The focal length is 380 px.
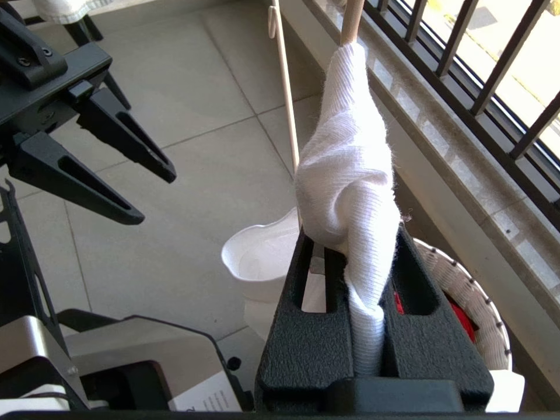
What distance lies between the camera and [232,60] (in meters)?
1.37

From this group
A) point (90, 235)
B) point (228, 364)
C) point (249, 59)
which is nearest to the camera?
point (228, 364)

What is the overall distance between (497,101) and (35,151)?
842mm

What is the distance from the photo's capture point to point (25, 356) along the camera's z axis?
1.479 ft

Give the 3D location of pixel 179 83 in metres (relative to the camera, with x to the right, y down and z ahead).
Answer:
(-0.338, -0.430, 1.322)

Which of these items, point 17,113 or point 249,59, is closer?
point 17,113

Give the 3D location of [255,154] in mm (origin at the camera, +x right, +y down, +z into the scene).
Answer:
(-71, -168, 1166)

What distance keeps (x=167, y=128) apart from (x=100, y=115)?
0.99 meters

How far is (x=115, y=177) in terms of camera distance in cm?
115.0

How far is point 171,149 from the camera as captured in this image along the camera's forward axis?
1.19 meters

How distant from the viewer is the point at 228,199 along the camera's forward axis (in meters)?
1.09

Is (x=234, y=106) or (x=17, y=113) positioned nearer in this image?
(x=17, y=113)

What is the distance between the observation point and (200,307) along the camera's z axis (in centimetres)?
94.9

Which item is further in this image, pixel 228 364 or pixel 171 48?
pixel 171 48

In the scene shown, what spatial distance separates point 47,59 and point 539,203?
77.6 centimetres

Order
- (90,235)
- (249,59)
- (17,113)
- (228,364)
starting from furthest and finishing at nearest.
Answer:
(249,59), (90,235), (228,364), (17,113)

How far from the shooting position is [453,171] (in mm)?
776

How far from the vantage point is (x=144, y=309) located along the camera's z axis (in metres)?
0.96

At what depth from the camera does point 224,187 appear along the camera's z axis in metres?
1.11

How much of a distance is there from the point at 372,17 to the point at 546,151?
0.56m

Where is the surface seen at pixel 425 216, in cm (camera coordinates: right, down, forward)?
(38.1, 1.7, 95.7)

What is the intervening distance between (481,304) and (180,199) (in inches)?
32.18

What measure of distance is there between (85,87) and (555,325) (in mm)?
800
